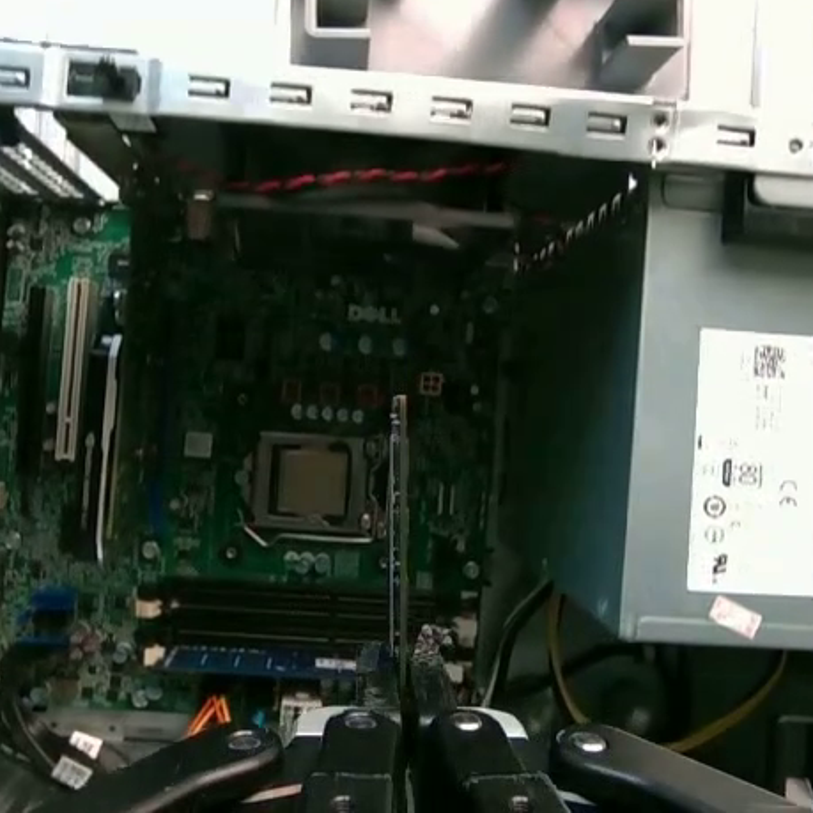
the CPU socket at (309, 484) grasp width: 0.054 m.
viewer distance to the CPU socket at (309, 484): 0.340 m.
